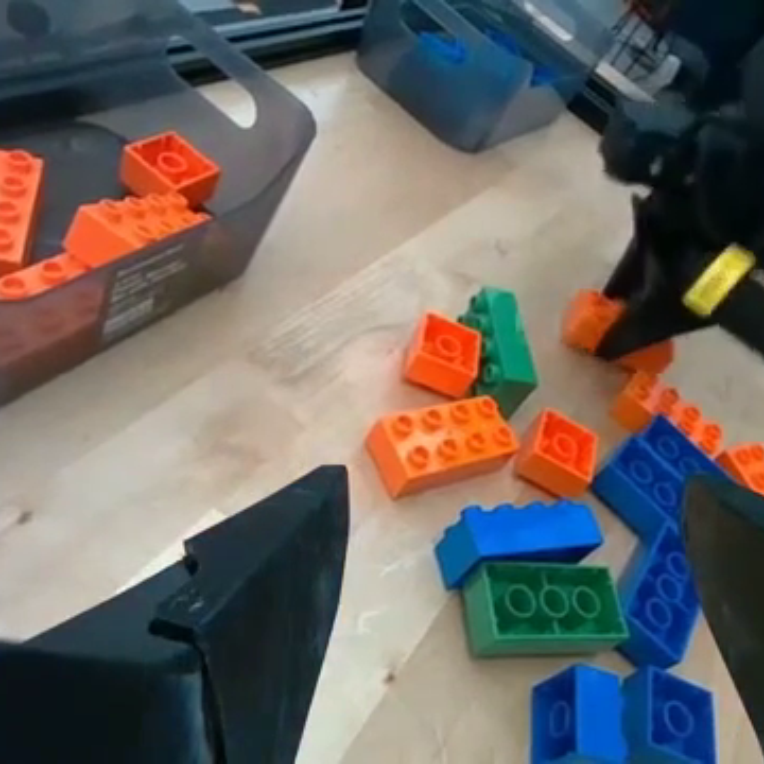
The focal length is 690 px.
Test: the orange brick seen at (440, 444) width greater than 1.9 inches? True or false? Answer: false
the green block seen at (544, 608) how wide
Measure in inches. Just the number. Answer: 1.4
Distance from the orange brick seen at (440, 444) to the green block seen at (544, 608)? Measure in inches. Just the number. Answer: 3.2
